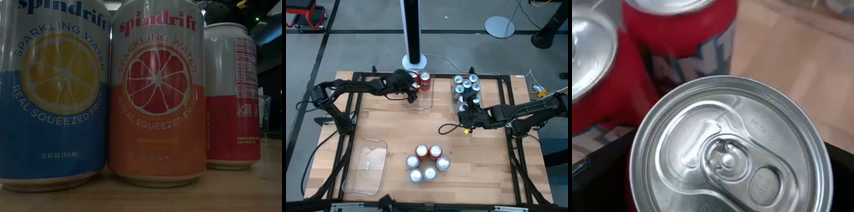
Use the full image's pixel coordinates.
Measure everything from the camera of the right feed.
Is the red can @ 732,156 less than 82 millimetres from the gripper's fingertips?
Yes.
